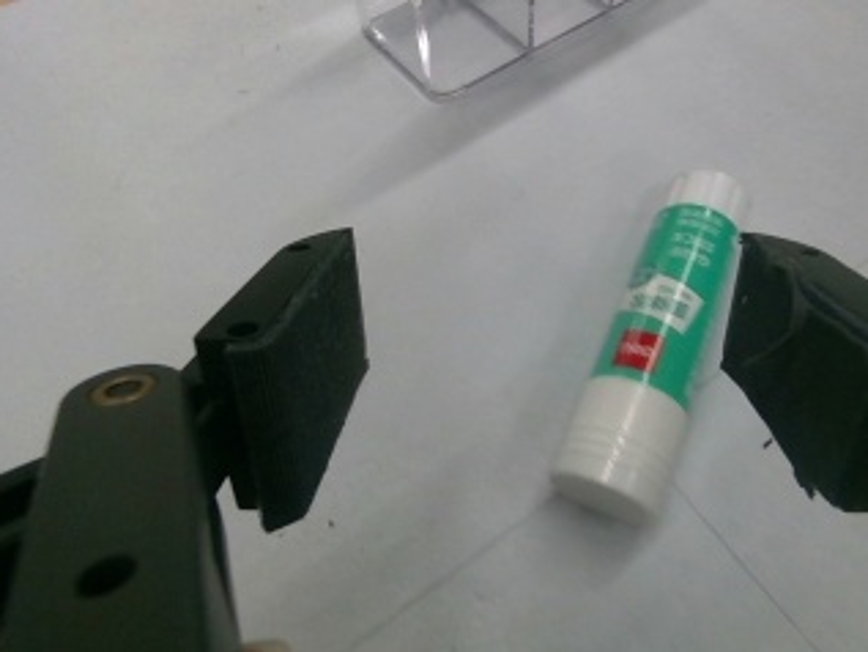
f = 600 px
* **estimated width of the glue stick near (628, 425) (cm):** 2
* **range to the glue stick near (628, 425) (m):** 0.13
